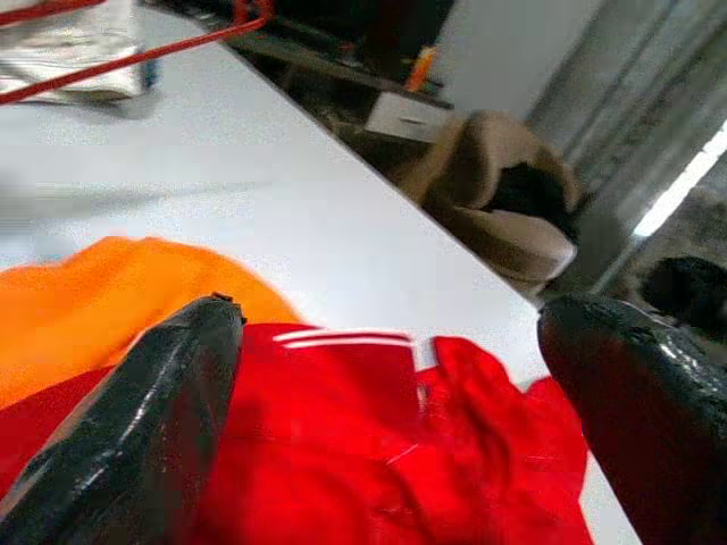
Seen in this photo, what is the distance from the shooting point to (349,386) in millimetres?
232

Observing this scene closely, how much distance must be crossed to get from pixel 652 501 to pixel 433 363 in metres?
0.34

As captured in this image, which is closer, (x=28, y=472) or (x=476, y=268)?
(x=28, y=472)

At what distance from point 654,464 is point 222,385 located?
0.07 m

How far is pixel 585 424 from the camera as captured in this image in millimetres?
89

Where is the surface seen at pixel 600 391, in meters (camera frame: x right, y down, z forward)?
(0.043, 0.022, 0.083)

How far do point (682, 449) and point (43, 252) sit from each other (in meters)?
0.36

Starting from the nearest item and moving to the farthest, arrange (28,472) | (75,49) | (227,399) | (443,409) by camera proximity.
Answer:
(28,472) < (227,399) < (443,409) < (75,49)

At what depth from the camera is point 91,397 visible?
0.06 m

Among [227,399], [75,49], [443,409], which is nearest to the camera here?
[227,399]

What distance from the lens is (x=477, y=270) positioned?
61.0 cm

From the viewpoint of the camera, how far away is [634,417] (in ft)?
0.24

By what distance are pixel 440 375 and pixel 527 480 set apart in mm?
111

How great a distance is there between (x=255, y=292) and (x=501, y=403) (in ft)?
0.71

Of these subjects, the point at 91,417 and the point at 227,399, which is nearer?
the point at 91,417

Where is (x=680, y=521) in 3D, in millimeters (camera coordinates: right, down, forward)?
(47, 38, 68)

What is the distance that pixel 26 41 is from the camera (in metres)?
0.50

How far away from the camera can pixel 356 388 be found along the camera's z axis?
9.15 inches

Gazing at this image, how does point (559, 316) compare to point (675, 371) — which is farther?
point (559, 316)

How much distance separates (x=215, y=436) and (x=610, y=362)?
0.07 metres

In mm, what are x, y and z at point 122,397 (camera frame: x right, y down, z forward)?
(-32, 18, 62)

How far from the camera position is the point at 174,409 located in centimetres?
6.4

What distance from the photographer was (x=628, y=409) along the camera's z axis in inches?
2.98
